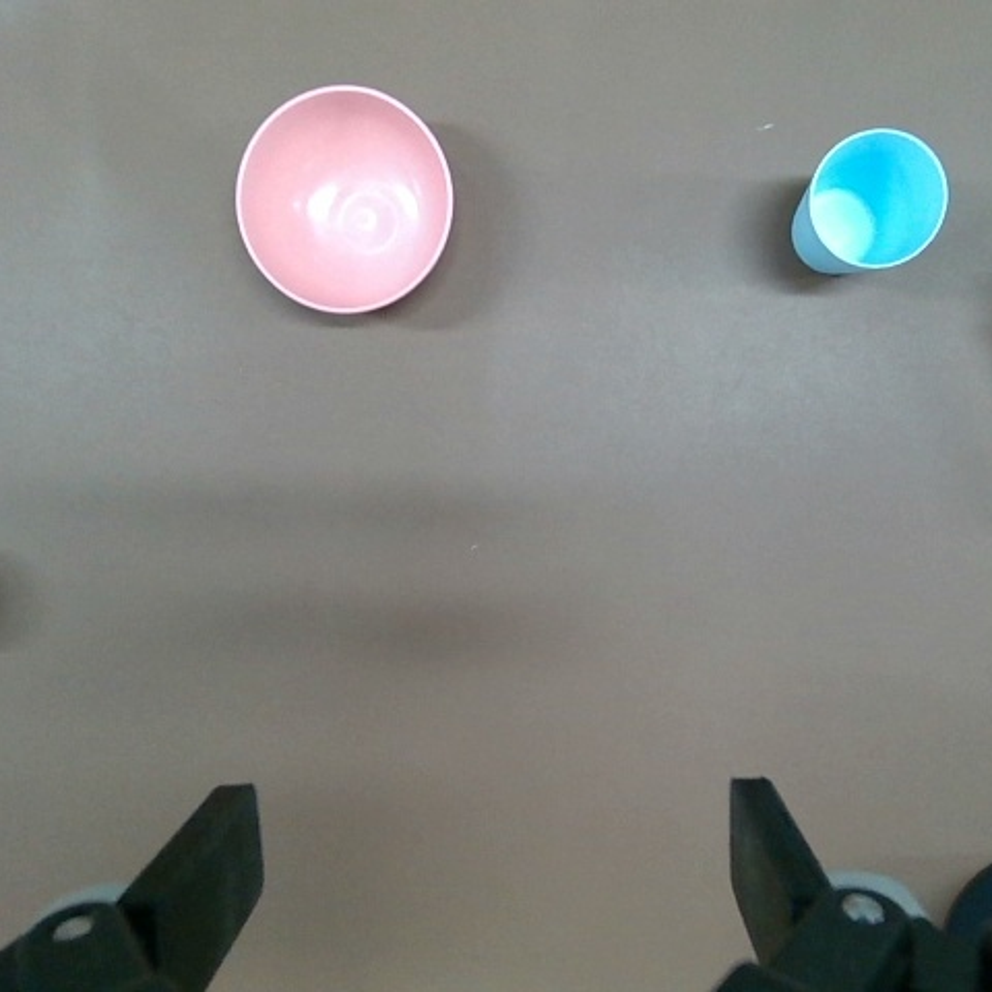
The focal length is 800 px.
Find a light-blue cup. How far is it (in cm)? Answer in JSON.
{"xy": [873, 205], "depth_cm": 50.7}
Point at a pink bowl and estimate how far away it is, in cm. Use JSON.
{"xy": [346, 187], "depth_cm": 52.3}
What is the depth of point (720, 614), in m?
0.554
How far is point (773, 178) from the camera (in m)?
0.519
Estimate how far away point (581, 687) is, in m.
0.565
